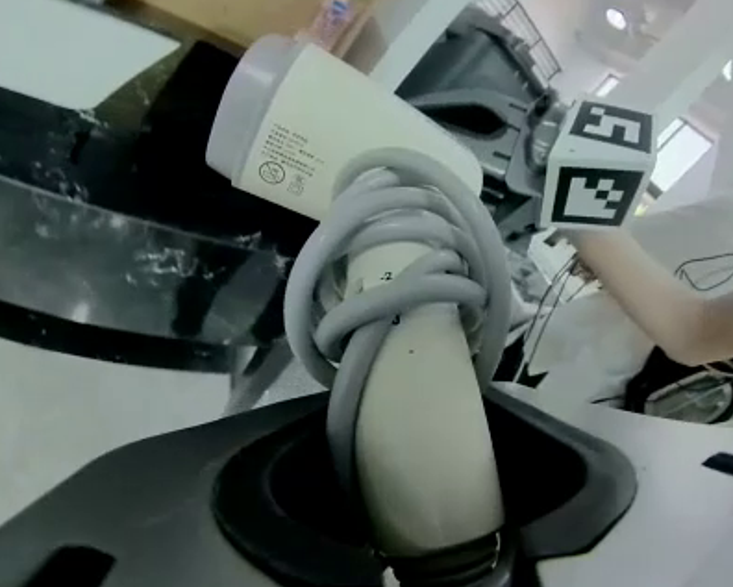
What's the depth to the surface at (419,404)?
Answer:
7.2 cm.
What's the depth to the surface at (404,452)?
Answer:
6.8 cm.
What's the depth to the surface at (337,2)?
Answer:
30.8 cm.
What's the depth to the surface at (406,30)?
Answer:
54.1 cm.
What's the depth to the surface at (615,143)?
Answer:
10.7 cm.
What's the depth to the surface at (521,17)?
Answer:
283.1 cm.
